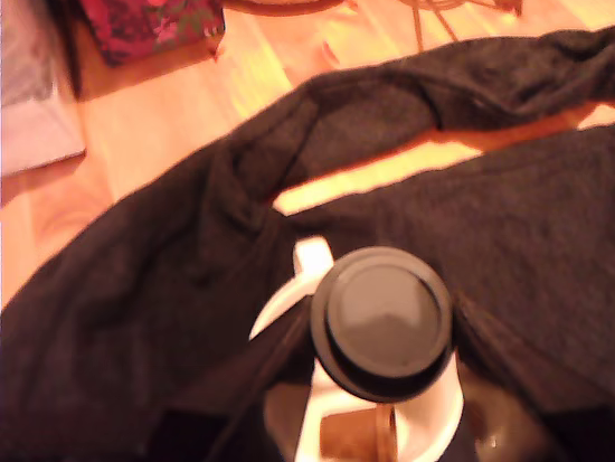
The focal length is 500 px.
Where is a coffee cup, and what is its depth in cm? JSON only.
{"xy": [300, 274], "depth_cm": 22.1}
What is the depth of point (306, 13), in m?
0.433
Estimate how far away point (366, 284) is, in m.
0.114
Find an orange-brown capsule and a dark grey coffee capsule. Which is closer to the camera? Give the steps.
Orange-brown capsule: at (356, 435), depth ≈ 22.4 cm
Dark grey coffee capsule: at (380, 319), depth ≈ 10.9 cm
Compare the depths: 10.9 < 22.4
Answer: dark grey coffee capsule
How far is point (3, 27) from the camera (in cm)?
26.3
